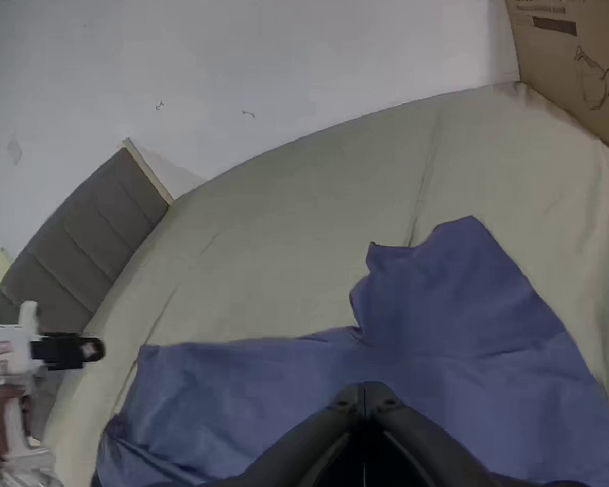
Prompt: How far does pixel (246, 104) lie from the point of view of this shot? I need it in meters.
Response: Roughly 0.990 meters.

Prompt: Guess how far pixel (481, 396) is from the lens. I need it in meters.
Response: Maybe 0.187 meters.

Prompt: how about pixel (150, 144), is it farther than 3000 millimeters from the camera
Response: No.

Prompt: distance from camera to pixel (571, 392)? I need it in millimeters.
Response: It's 143 millimeters away.

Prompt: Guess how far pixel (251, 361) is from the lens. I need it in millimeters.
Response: 349 millimeters, roughly.

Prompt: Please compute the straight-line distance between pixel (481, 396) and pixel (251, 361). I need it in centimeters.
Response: My estimate is 26.8 centimeters.

